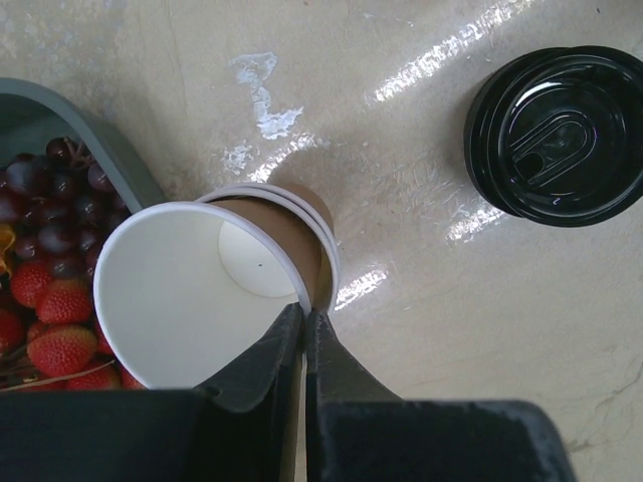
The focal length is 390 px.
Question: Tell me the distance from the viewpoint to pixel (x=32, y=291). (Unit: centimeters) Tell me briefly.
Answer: Looks like 28.5 cm.

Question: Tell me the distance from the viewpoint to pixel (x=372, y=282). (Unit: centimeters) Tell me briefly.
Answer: Looks like 29.8 cm.

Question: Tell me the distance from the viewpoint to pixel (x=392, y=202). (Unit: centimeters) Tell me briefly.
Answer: Looks like 27.7 cm.

